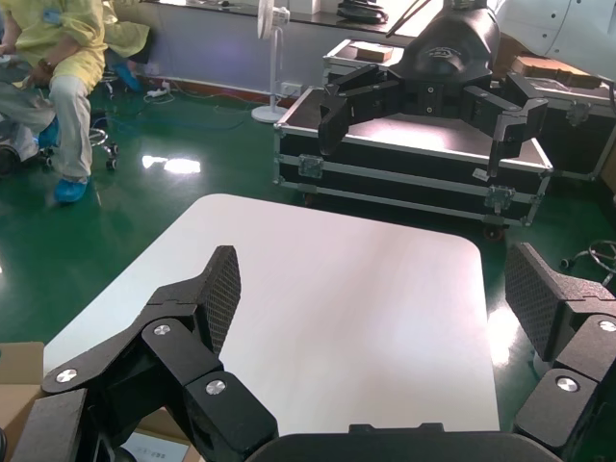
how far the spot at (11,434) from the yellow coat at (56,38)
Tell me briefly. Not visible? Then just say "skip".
Close to 234 centimeters.
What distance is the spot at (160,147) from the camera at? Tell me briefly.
298 centimeters or so.
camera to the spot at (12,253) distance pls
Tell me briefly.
The spot at (12,253) sits about 198 centimeters away.
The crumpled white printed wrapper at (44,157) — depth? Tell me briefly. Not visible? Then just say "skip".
skip
